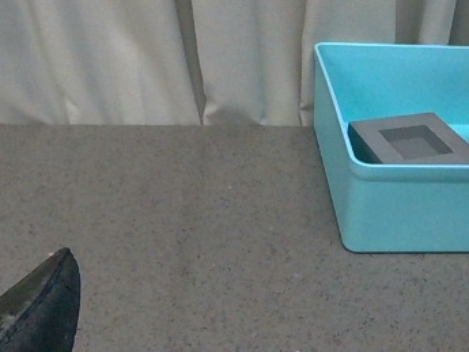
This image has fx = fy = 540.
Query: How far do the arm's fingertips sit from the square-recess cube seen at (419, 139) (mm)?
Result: 435 mm
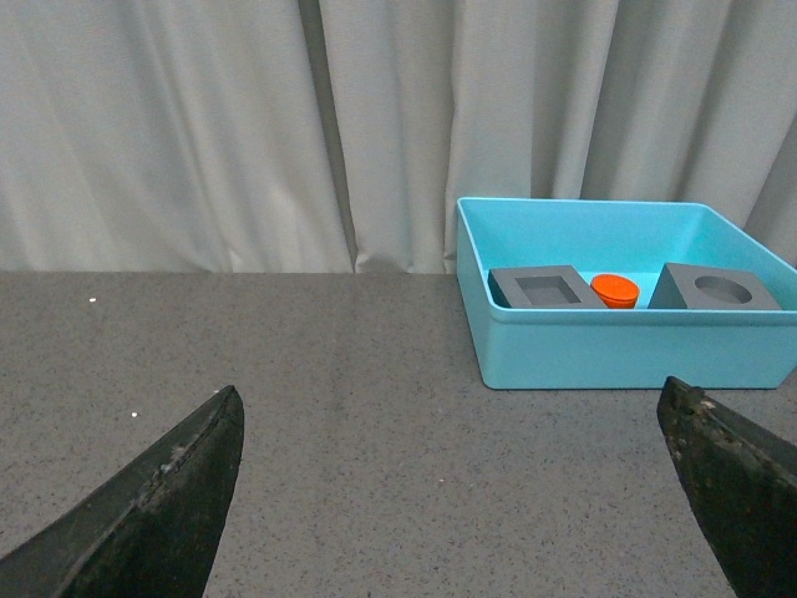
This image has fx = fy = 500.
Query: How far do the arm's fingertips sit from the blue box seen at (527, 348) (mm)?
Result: 360 mm
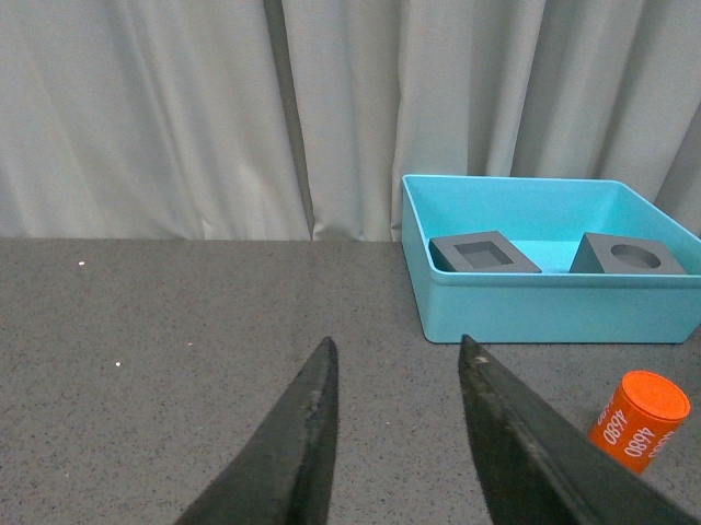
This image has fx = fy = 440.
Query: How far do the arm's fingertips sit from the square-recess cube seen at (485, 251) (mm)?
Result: 436 mm
